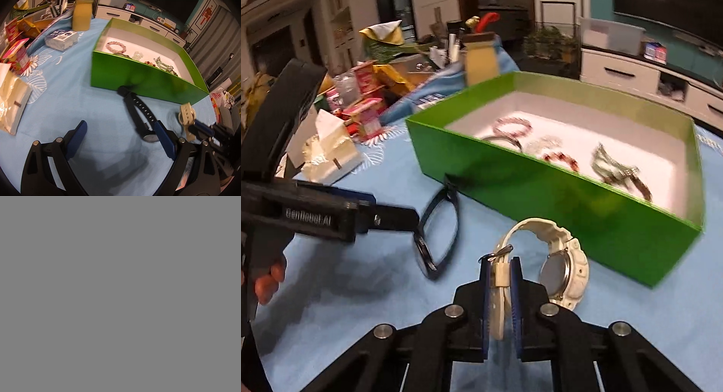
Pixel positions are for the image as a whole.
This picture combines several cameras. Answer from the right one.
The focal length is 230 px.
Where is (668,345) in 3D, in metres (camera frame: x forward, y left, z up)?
(0.100, -0.130, -0.105)

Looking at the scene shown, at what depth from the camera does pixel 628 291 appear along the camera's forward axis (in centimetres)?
14.0

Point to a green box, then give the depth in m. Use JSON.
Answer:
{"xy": [544, 193], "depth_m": 0.160}

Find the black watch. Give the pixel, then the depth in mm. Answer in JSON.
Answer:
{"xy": [437, 236], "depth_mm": 207}

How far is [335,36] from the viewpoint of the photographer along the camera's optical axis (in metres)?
2.749

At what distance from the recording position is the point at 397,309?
0.157m

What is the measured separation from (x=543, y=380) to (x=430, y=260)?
0.396ft

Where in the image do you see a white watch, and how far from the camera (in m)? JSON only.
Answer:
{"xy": [563, 270], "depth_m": 0.125}

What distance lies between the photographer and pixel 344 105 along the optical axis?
539 millimetres

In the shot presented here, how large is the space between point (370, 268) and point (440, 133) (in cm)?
13.6

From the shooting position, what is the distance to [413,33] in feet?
8.265

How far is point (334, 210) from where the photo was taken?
10.0 centimetres

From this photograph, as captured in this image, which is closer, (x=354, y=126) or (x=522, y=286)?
(x=522, y=286)

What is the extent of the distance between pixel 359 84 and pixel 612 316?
1.892ft

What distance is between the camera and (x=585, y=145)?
0.923 feet

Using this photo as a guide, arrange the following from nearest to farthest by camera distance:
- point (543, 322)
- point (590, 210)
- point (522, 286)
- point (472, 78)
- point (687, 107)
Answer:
point (543, 322) → point (522, 286) → point (590, 210) → point (472, 78) → point (687, 107)

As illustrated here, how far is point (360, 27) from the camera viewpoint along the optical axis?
99.24 inches

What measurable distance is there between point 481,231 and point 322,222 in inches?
5.27

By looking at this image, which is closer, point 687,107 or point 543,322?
point 543,322

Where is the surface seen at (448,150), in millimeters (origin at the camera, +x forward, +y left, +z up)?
(209, 31, 41)
